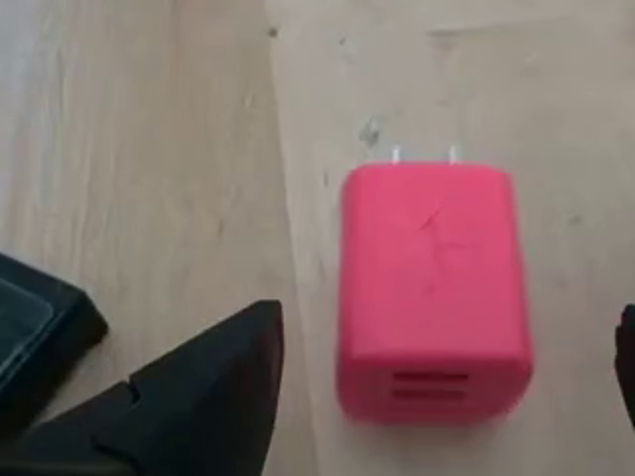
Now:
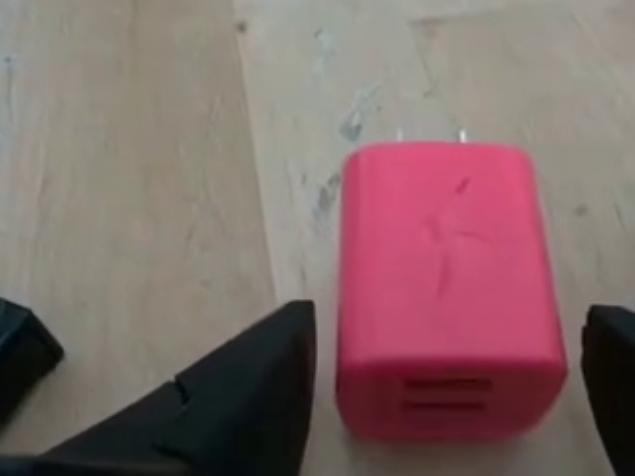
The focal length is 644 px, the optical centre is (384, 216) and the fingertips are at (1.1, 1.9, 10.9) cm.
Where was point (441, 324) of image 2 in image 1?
[426, 324]
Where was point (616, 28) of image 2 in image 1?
[622, 46]
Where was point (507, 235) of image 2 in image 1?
[487, 248]
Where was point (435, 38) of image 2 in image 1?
[451, 49]
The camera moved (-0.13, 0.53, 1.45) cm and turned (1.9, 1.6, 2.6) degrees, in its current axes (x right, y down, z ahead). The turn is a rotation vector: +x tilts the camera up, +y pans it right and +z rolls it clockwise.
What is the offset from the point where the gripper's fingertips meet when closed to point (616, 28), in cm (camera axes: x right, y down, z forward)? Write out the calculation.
In image 1: (622, 46)
Lens distortion: small
With the camera's turn undone = (622, 46) rotated by (-1.9, -1.6, -2.6) degrees = (593, 60)
Parallax in y = 60 − 28 = 32 px
Pixels from centre = 60 − 216 = -156 px
Depth = (focal length × move down − pixels from centre × move ahead) ÷ parallax = (644 × 0.53 − (-156) × 1.45) ÷ 32 = (341.32 − (-226.2)) ÷ 32 = 567.52 ÷ 32 = 17.7 cm
Right of the camera = (x − centre x) × depth ÷ focal length = (616 − 384) × 17.7 ÷ 644 = 6.4 cm
Down from the camera = (y − centre y) × depth ÷ focal length = (28 − 216) × 17.7 ÷ 644 = -5.2 cm
Offset = (right, down, depth) − fingertips = (6.4, -5.2, 17.7) − (1.1, 1.9, 10.9) = (5.3, -7.1, 6.8) cm
Would the fingertips close on that exact spot? no
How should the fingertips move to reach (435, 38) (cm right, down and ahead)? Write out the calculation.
In image 1: (451, 49)
Lens distortion: small
With the camera's turn undone = (451, 49) rotated by (-1.9, -1.6, -2.6) degrees = (425, 70)
Parallax in y = 70 − 38 = 32 px
Pixels from centre = 70 − 216 = -146 px
Depth = (focal length × move down − pixels from centre × move ahead) ÷ parallax = (644 × 0.53 − (-146) × 1.45) ÷ 32 = (341.32 − (-211.7)) ÷ 32 = 553.02 ÷ 32 = 17.3 cm
Right of the camera = (x − centre x) × depth ÷ focal length = (435 − 384) × 17.3 ÷ 644 = 1.4 cm
Down from the camera = (y − centre y) × depth ÷ focal length = (38 − 216) × 17.3 ÷ 644 = -4.8 cm
Offset = (right, down, depth) − fingertips = (1.4, -4.8, 17.3) − (1.1, 1.9, 10.9) = (0.3, -6.7, 6.4) cm
Would the fingertips close on that exact spot? no
